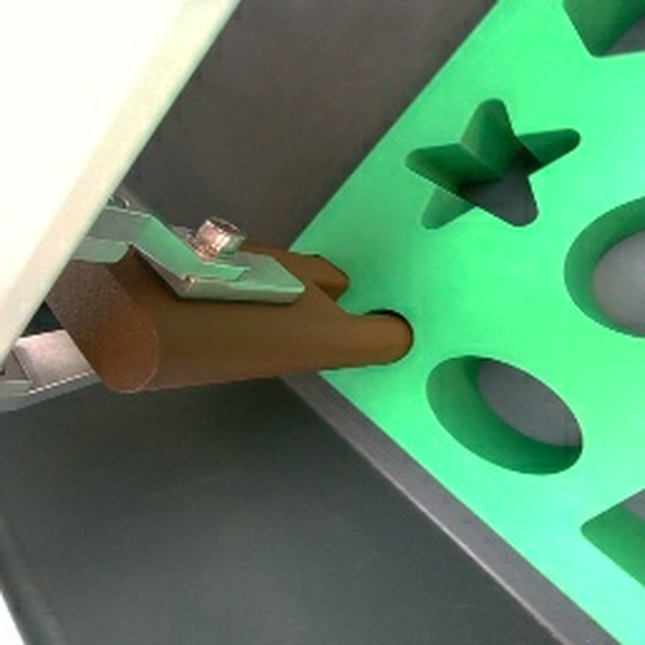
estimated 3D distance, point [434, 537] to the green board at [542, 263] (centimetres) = 15.8
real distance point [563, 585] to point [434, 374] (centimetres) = 9.0
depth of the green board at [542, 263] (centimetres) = 15.6
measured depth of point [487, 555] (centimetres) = 21.3
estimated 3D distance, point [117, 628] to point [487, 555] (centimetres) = 14.2
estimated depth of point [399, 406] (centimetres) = 18.3
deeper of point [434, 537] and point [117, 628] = point [434, 537]
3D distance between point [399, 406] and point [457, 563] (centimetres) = 9.9
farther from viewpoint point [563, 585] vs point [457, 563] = point [457, 563]
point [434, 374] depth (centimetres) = 18.1
